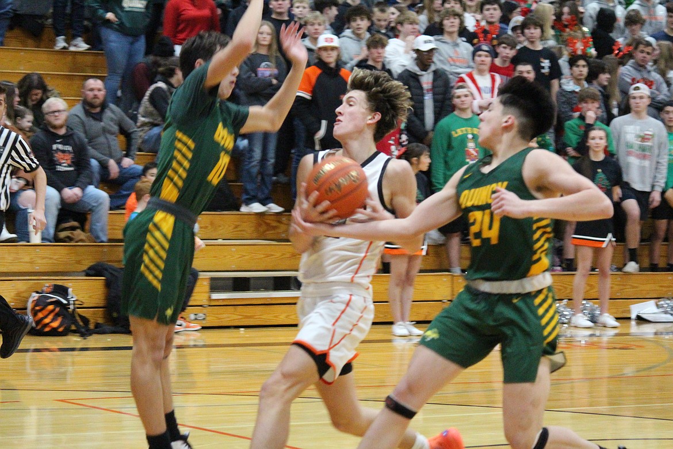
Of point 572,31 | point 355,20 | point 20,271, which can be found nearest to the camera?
point 20,271

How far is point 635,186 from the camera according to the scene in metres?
20.5

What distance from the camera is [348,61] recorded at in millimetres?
19792

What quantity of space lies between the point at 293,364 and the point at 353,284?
0.71m

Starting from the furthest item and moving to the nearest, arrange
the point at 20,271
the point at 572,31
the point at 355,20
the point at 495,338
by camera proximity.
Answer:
the point at 572,31, the point at 355,20, the point at 20,271, the point at 495,338

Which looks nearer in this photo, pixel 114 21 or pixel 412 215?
pixel 412 215

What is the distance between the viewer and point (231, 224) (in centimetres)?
1847

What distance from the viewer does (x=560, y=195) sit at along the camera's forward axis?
23.3 feet

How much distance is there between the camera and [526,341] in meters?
6.30

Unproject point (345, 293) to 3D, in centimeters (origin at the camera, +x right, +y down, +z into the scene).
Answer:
(4, 30, 716)

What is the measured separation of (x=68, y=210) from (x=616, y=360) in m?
5.96

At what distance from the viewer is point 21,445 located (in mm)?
8251

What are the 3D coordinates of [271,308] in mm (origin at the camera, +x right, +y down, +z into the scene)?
(-703, 907, 17868)

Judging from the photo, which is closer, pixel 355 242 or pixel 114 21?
pixel 355 242

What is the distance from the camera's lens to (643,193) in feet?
67.6

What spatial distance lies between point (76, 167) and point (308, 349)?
34.5 ft

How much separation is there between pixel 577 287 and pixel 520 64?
2.85m

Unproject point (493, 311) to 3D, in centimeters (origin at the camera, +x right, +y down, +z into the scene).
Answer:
(61, 33, 642)

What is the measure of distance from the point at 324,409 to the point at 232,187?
31.1 feet

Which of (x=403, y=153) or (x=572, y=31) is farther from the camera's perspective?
(x=572, y=31)

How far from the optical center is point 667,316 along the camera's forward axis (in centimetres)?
2048

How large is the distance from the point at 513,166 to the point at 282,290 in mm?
11682

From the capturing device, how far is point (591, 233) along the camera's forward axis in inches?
718
